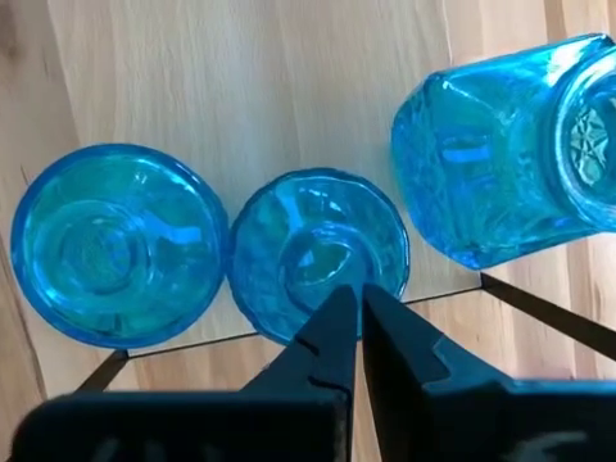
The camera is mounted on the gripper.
Estimate how far from the lens the spot at (533, 157) is. Answer in mm. A rough figure will do. Leave out the unit.
110
How far is the spot at (402, 343) from me, looking through this camera, in mm? A rough figure will do. Leave out the unit.
71
Which is nearer to us in this shot, the spot at (220, 76) or the spot at (469, 312)?
spot at (220, 76)
Given the spot at (163, 18) and the spot at (9, 89), return the one farther from the camera.
spot at (9, 89)
